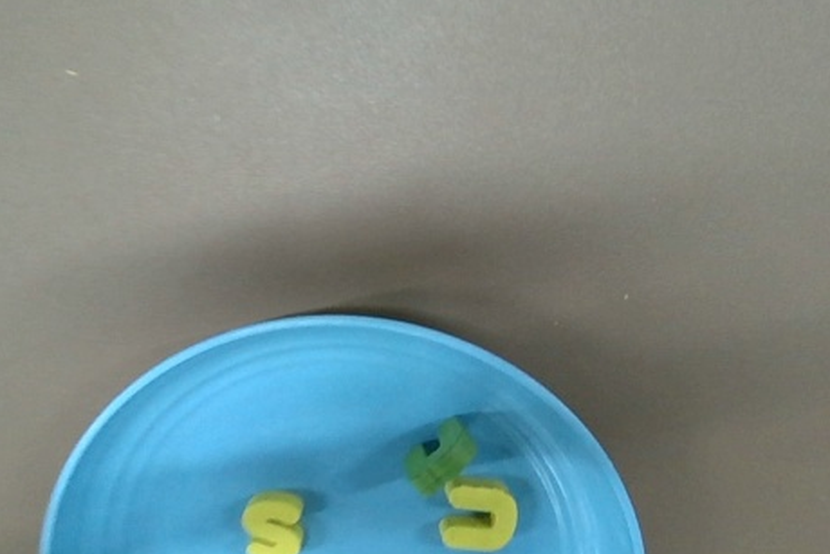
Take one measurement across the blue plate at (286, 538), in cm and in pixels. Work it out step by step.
Physical size ≈ 18.9 cm
Endpoints: (44, 538), (639, 538)
Size in pixels = 639 - 44 = 595 px
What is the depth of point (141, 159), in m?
0.218
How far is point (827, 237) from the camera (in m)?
0.215
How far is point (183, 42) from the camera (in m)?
0.209
